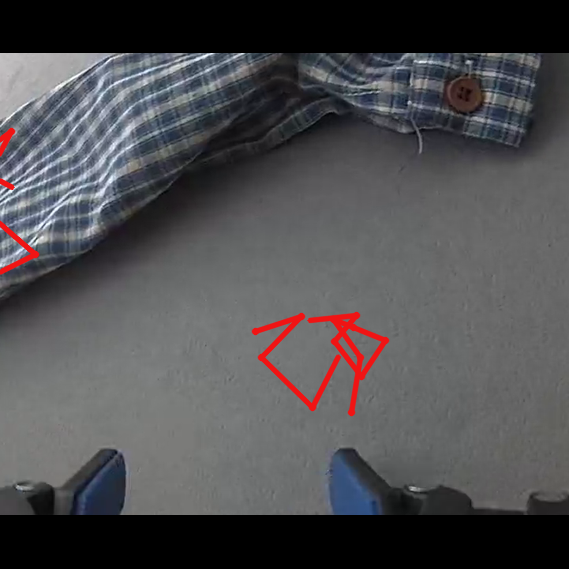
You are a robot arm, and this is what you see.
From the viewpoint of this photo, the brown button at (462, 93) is 19.0cm away.
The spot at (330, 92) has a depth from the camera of 21.5cm.
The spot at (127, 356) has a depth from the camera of 21.5cm.
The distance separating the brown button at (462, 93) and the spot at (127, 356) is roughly 15.5cm.
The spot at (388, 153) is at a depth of 21.3cm.
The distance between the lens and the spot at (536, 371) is 15.6cm.
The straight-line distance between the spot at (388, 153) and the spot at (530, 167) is 5.3cm.
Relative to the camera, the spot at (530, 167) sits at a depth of 18.7cm.
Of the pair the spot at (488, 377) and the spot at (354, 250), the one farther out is the spot at (354, 250).
